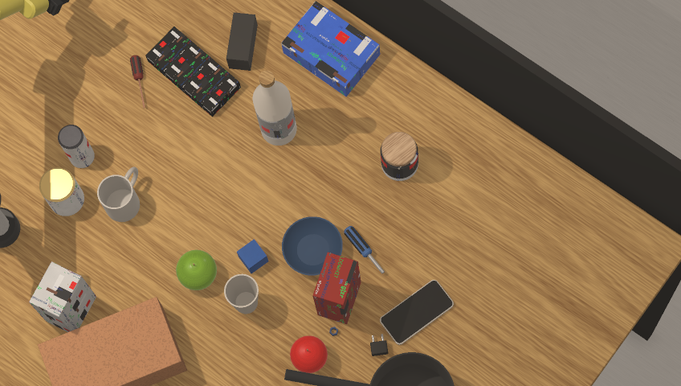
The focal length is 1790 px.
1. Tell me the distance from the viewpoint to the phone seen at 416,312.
364 centimetres
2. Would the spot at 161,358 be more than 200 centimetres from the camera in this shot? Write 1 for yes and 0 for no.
1
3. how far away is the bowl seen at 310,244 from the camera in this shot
369 centimetres
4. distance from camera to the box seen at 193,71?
378 centimetres
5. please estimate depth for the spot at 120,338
356 centimetres
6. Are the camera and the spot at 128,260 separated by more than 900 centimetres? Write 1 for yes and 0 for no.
0
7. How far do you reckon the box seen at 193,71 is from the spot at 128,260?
42 centimetres
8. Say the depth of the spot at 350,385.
350 centimetres
